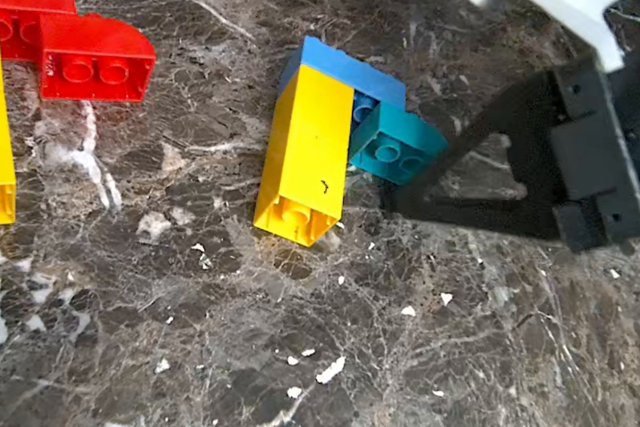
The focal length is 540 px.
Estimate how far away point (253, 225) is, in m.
0.264
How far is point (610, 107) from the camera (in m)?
0.196
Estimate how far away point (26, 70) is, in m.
0.249
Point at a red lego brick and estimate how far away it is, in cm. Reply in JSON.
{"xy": [95, 51], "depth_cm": 23.0}
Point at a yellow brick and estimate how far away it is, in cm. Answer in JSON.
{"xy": [298, 209], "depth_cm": 24.8}
